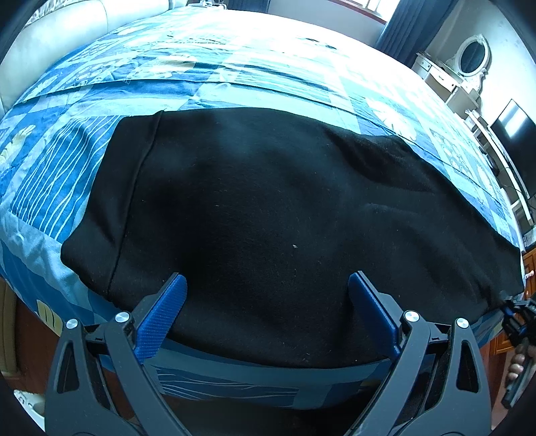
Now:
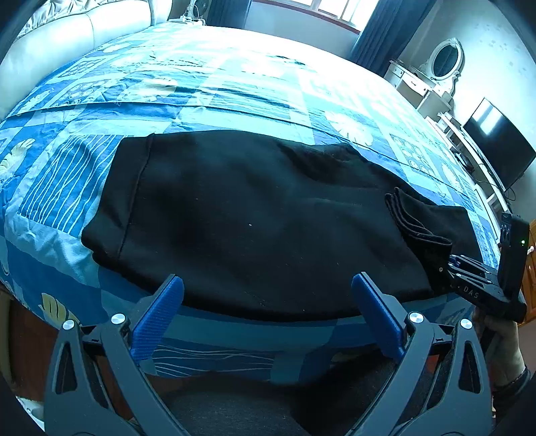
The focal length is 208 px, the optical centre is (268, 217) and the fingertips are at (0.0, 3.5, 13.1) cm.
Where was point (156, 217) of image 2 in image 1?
[159, 228]
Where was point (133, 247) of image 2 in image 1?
[129, 273]
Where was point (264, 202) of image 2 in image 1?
[313, 208]
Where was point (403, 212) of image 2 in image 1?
[457, 224]
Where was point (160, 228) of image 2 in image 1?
[165, 245]
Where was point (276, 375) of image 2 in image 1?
[299, 401]
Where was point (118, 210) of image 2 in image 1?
[109, 216]
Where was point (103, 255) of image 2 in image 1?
[89, 281]
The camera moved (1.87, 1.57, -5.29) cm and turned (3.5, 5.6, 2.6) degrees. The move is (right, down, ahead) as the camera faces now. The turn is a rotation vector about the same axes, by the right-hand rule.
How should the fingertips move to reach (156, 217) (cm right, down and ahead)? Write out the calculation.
Match in image 1: (159, 228)
Lens distortion: large, but it mostly cancels out here
Corrected for the turn = (159, 228) rotated by (-3.5, -5.6, -2.6) degrees = (132, 248)
Disparity in y = 248 - 217 = 31 px
Pixels from centre = 248 - 217 = 31 px
Depth = (focal length × move down - pixels from centre × move ahead) / disparity = (208 × 1.57 - 31 × (-5.29)) / 31 = (326.56 - (-163.99)) / 31 = 490.55 / 31 = 15.8 cm
Right of the camera ≈ -9.5 cm
Down from the camera ≈ 0.1 cm
From the fingertips = (right, down, depth) - fingertips = (-9.5, 0.1, 15.8) - (0.0, 3.5, 13.1) = (-9.5, -3.4, 2.7) cm
If I closed now, would that point be between the fingertips? no
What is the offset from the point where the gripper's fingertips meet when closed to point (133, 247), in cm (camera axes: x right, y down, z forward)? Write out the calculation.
Match in image 1: (129, 273)
Lens distortion: too large to triangulate
Estimated depth ≈ 13.6 cm
Right of the camera ≈ -10.5 cm
Down from the camera ≈ 2.4 cm
From the fingertips = (right, down, depth) - fingertips = (-10.5, 2.4, 13.6) - (0.0, 3.5, 13.1) = (-10.5, -1.1, 0.5) cm
If I closed now, would that point be between the fingertips? no
